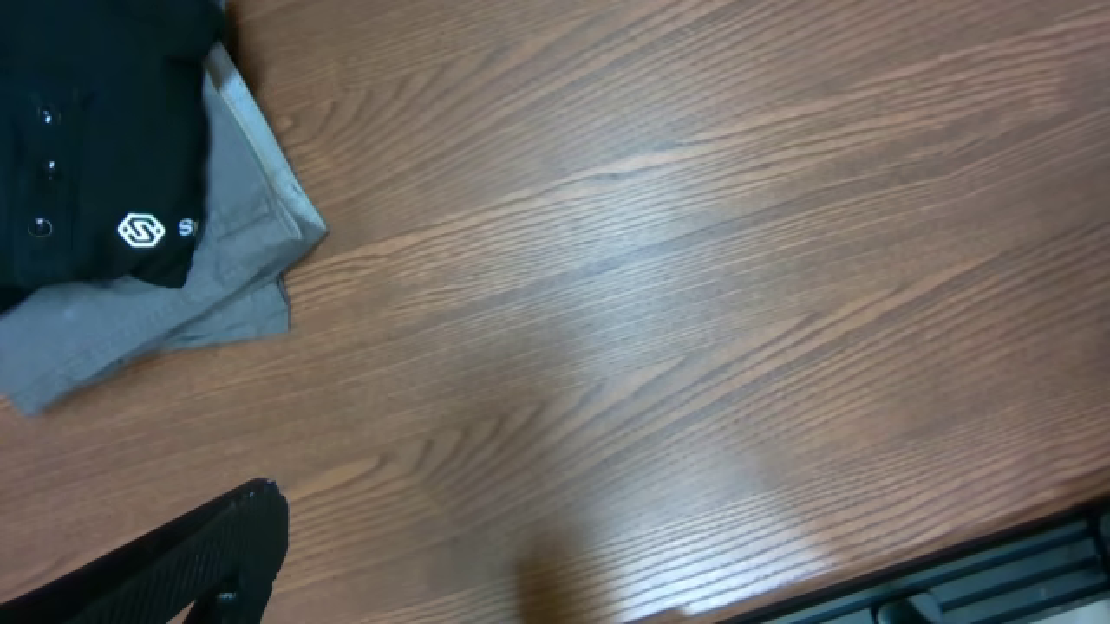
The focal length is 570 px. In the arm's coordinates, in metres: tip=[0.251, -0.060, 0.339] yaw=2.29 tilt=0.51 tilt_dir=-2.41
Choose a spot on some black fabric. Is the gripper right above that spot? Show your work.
Black fabric: pixel (101, 70)
Going straight down, the gripper lands at: (557, 378)
Error right in the picture ≈ -0.289 m
Error up in the picture ≈ 0.196 m
Picture right, in the arm's axes = (cos(yaw), sin(yaw)) = (cos(2.29), sin(2.29)) = (-0.659, 0.752)
Picture up, in the arm's axes = (-sin(yaw), cos(yaw)) = (-0.752, -0.659)
Move = error right × picture right + error up × picture up = -0.289 × (-0.659, 0.752) + 0.196 × (-0.752, -0.659) = (0.043, -0.346) m
Target = tip + move = (0.251, -0.060) + (0.043, -0.346) = (0.294, -0.406) m
Length of the move = √(0.043² + (-0.346)²) = 0.349 m
Lined up (within 0.02 m)? 0.349 ≥ 0.02, so no
